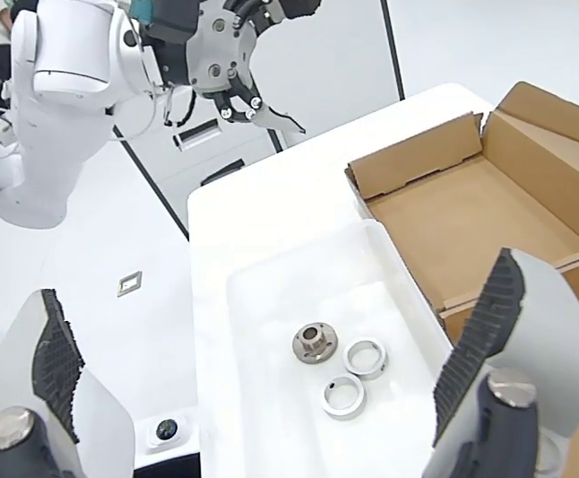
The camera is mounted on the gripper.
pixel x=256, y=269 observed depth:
0.52 m
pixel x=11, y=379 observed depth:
0.09 m
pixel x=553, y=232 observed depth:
0.52 m
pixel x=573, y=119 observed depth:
0.70 m
